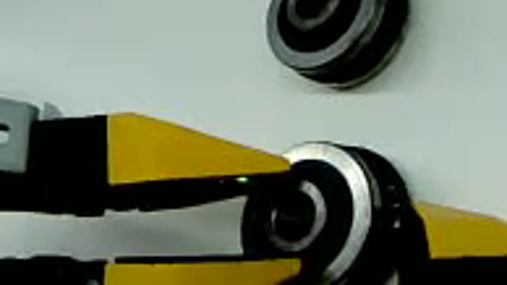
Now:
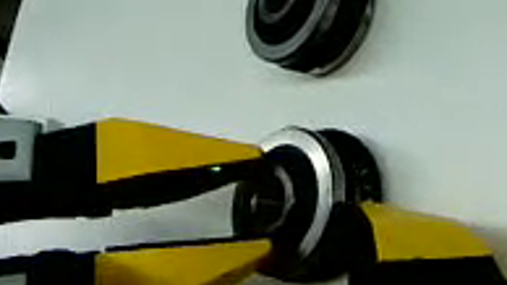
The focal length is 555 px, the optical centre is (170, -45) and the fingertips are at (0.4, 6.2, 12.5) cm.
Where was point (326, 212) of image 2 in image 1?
[363, 230]
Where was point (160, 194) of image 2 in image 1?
[169, 200]
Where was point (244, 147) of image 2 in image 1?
[272, 158]
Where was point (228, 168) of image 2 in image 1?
[254, 180]
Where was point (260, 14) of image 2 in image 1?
[288, 18]
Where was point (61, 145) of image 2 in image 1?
[62, 135]
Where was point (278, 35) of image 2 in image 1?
[310, 43]
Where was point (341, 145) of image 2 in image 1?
[373, 163]
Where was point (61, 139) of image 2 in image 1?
[62, 129]
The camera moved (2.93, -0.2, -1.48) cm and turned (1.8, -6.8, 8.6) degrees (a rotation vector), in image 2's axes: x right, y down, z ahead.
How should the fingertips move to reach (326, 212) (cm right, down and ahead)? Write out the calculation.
Same point in image 1: (363, 230)
Lens distortion: too large to triangulate
Estimated depth: about 11.8 cm
Right of the camera: about 3.7 cm
Down from the camera: about 6.1 cm
Offset = (right, down, depth) - fingertips = (3.7, 6.1, 11.8) - (0.4, 6.2, 12.5) = (3.3, -0.1, -0.7) cm
Is that point where the fingertips would close? maybe
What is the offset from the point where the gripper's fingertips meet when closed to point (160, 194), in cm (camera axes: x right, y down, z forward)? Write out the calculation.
Same point in image 1: (169, 200)
Lens distortion: significant, but it mostly cancels in the depth
With the camera's turn undone = (169, 200) rotated by (-1.8, 6.8, -8.6) degrees = (274, 216)
Parallax in x = 274 - 160 = 114 px
Pixels from centre = 274 - 170 = 104 px
Depth = (focal length * move right - pixels from centre * move ahead) / parallax = (555 * 2.93 - 104 * (-1.48)) / 114 = (1626.15 - (-153.92)) / 114 = 1780.07 / 114 = 15.6 cm
Right of the camera: about -0.3 cm
Down from the camera: about 7.2 cm
Offset = (right, down, depth) - fingertips = (-0.3, 7.2, 15.6) - (0.4, 6.2, 12.5) = (-0.7, 1.0, 3.1) cm
Is that point where the fingertips would close? no
